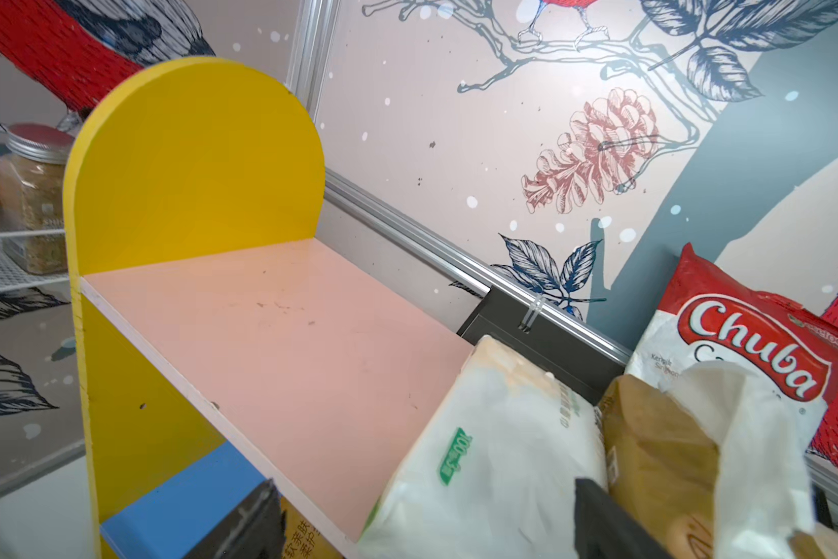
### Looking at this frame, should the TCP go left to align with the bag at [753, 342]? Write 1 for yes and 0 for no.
0

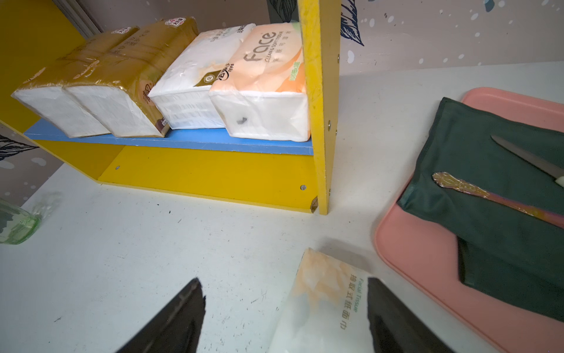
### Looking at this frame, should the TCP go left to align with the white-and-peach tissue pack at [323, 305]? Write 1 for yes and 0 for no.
0

